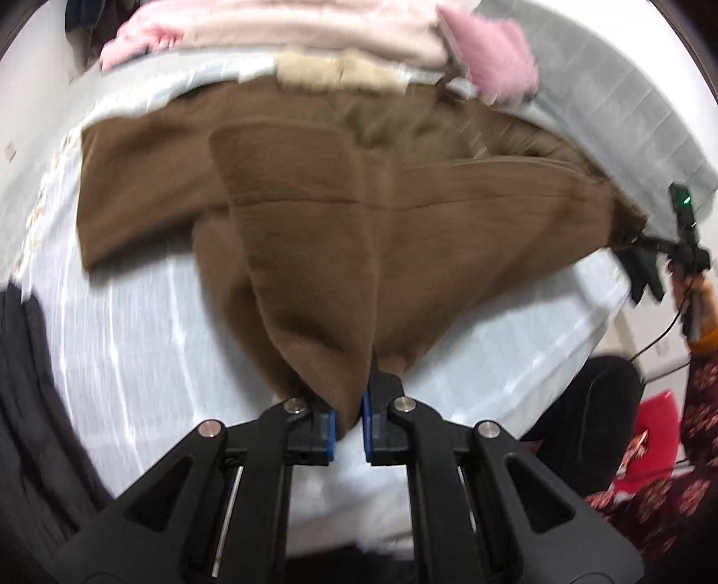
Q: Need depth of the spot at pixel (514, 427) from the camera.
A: 17.5 cm.
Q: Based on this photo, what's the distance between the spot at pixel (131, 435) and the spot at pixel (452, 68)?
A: 109.8 cm.
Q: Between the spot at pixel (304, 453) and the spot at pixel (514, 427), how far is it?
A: 19.6 cm.
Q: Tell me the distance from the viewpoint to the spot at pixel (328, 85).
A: 34.0 cm.
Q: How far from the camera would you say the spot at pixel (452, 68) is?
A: 65.2 cm.
